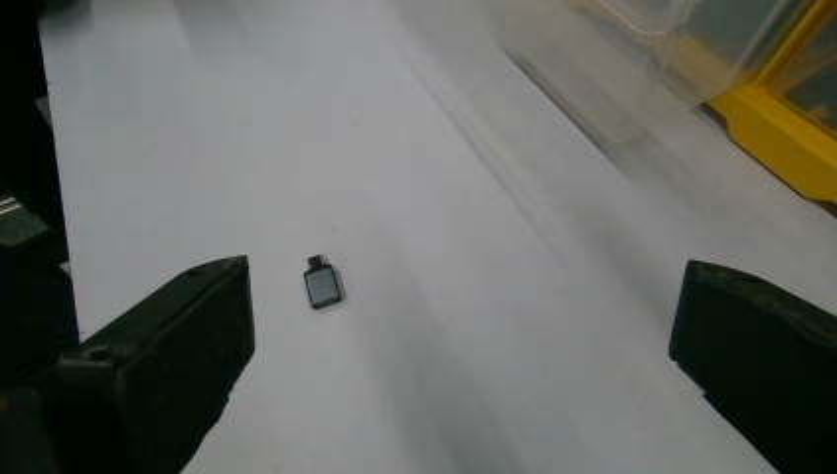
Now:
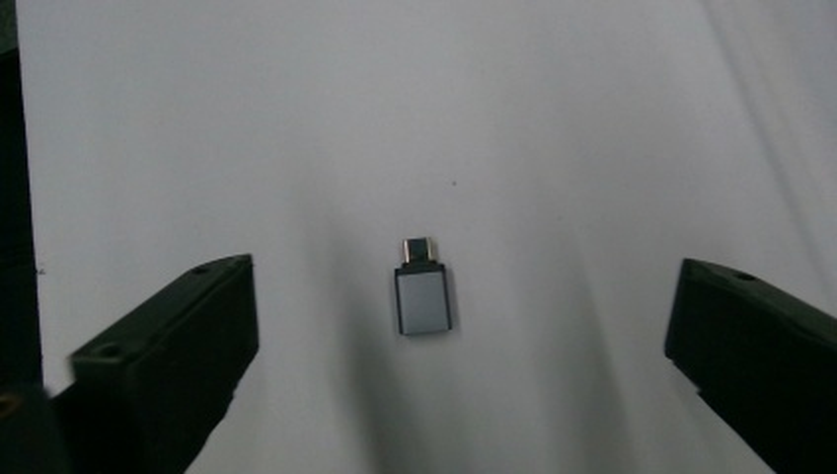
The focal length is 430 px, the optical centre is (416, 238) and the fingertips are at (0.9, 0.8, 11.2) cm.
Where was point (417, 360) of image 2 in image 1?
[324, 324]
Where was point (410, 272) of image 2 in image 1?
[312, 271]
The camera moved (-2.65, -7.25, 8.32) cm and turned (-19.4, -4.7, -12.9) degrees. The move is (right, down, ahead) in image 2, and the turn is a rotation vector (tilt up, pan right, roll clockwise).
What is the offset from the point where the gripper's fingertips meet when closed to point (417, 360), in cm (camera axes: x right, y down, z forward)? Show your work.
In image 1: (324, 324)
Lens distortion: small
Without the rotation = (324, 324) rotated by (19.4, 4.7, 12.9) degrees = (360, 159)
Shift in y = 159 - 360 = -201 px
Pixels from centre = 159 - 238 = -79 px
Depth = (focal length * move down - pixels from centre * move ahead) / shift = (430 * (-7.25) - (-79) * 8.32) / (-201) = (-3117.5 - (-657.28)) / (-201) = -2460.22 / (-201) = 12.2 cm
Right of the camera = (x - centre x) * depth / focal length = (417 - 416) * 12.2 / 430 = 0.0 cm
Down from the camera = (y - centre y) * depth / focal length = (360 - 238) * 12.2 / 430 = 3.5 cm
From the fingertips = (right, down, depth) - fingertips = (0.0, 3.5, 12.2) - (0.9, 0.8, 11.2) = (-0.9, 2.7, 1.0) cm
Between the fingers? no
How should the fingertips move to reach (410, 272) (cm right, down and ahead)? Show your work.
In image 1: (312, 271)
Lens distortion: small
Without the rotation = (312, 271) rotated by (19.4, 4.7, 12.9) degrees = (357, 103)
Shift in y = 103 - 272 = -169 px
Pixels from centre = 103 - 238 = -135 px
Depth = (focal length * move down - pixels from centre * move ahead) / shift = (430 * (-7.25) - (-135) * 8.32) / (-169) = (-3117.5 - (-1123.2)) / (-169) = -1994.3 / (-169) = 11.8 cm
Right of the camera = (x - centre x) * depth / focal length = (410 - 416) * 11.8 / 430 = -0.2 cm
Down from the camera = (y - centre y) * depth / focal length = (272 - 238) * 11.8 / 430 = 0.9 cm
From the fingertips = (right, down, depth) - fingertips = (-0.2, 0.9, 11.8) - (0.9, 0.8, 11.2) = (-1.1, 0.1, 0.6) cm
Between the fingers? maybe
